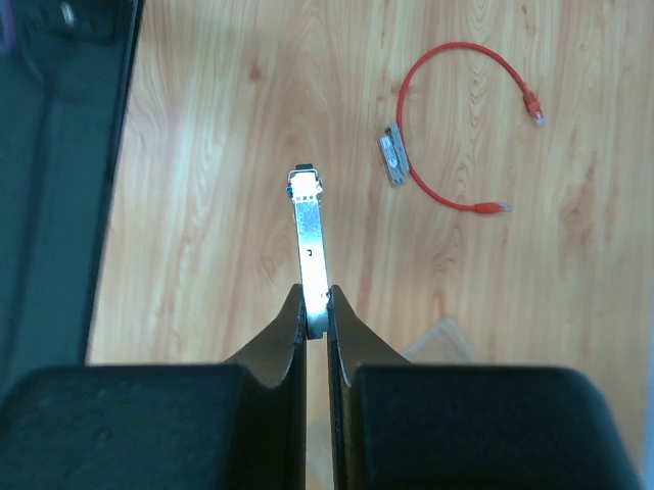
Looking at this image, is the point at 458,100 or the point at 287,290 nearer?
the point at 287,290

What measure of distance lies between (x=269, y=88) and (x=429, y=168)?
0.20 meters

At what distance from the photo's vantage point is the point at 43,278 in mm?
357

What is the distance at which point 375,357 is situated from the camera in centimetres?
8.3

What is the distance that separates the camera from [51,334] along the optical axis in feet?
1.17

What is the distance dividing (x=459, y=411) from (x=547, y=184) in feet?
1.83

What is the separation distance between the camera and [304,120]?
0.42 metres

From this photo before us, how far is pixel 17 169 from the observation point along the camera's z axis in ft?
1.16

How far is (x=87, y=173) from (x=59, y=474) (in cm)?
40.3

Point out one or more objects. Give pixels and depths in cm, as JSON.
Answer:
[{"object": "grey metallic stub", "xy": [310, 230], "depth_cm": 12.9}, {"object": "small red-booted plug", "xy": [532, 104], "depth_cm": 49.4}]

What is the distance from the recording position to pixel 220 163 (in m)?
0.40

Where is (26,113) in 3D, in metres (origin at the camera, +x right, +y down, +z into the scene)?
(-0.269, -0.117, 0.354)

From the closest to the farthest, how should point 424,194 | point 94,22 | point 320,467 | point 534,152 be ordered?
point 94,22 → point 320,467 → point 424,194 → point 534,152

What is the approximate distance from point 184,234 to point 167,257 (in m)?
0.03

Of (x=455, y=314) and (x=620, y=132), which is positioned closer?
(x=455, y=314)

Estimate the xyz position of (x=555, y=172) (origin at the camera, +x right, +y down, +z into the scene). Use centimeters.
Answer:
(30.3, -9.3, 51.0)

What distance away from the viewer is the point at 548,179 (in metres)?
0.51

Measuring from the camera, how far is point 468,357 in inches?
18.10
